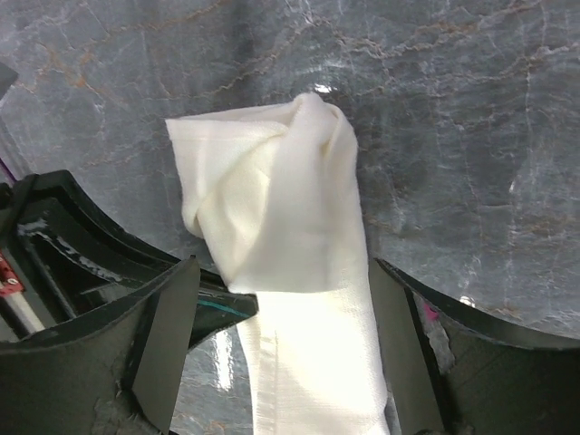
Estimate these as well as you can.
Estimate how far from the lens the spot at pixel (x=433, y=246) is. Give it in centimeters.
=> Approx. 16.1 cm
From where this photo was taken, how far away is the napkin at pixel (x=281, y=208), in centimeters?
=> Approx. 15.1 cm
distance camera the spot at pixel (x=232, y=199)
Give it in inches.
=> Approx. 6.6 in
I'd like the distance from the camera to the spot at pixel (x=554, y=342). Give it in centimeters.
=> Approx. 6.5 cm
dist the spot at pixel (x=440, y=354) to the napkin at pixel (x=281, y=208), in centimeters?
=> Approx. 8.7 cm
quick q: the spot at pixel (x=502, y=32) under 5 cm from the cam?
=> No
